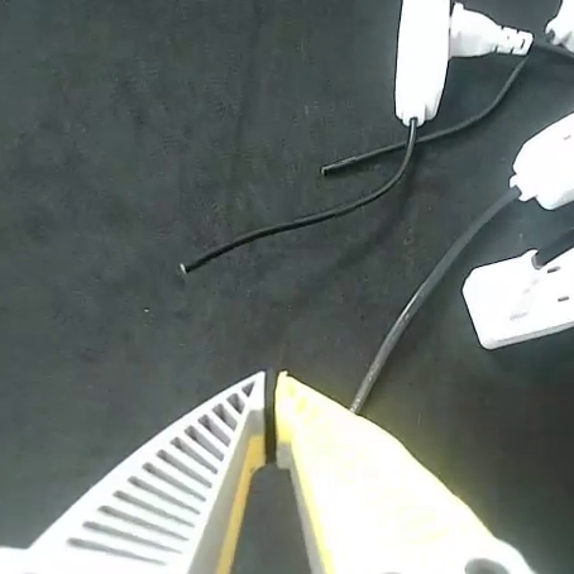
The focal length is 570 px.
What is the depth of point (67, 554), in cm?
7.6
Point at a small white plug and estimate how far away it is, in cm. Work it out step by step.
Position in the image: (422, 53)
Endpoints: (398, 60), (447, 63)
Span in pixels = √((447 − 398)² + (63 − 60)²) = 49 px
Real span ≈ 2.1 cm
Depth = focal length × real span ÷ span in pixels = 570 × 2.1 ÷ 49 = 24.4 cm
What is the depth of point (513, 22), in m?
0.282
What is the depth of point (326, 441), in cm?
10.5
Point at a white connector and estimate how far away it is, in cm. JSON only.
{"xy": [569, 158], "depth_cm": 23.4}
